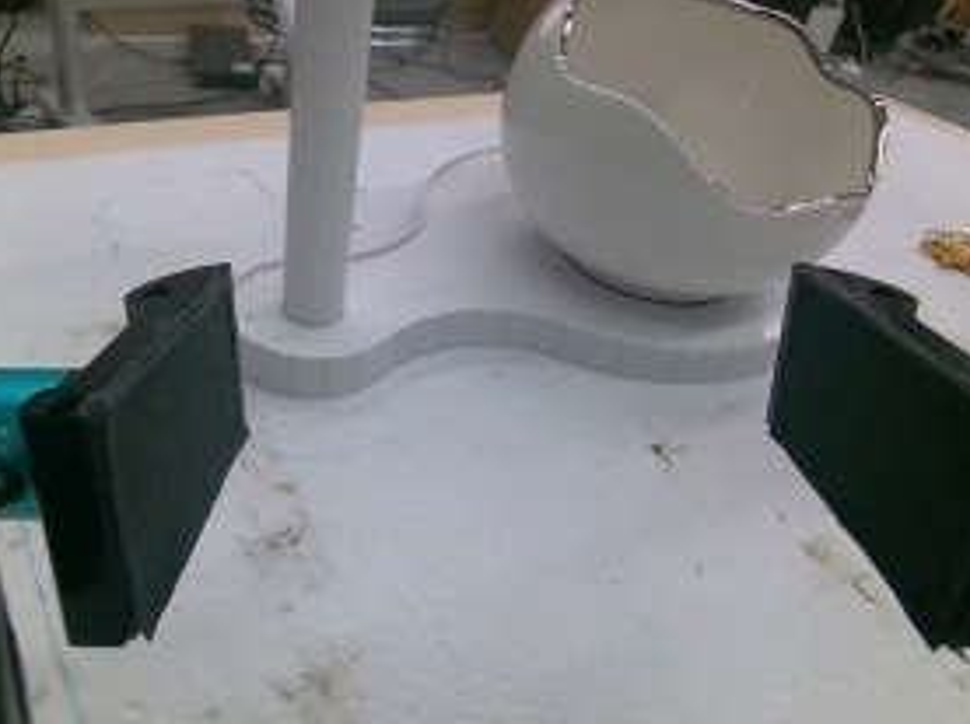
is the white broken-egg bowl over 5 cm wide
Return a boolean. True
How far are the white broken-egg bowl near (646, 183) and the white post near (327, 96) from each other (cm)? 9.9 cm
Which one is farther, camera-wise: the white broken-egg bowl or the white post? The white broken-egg bowl
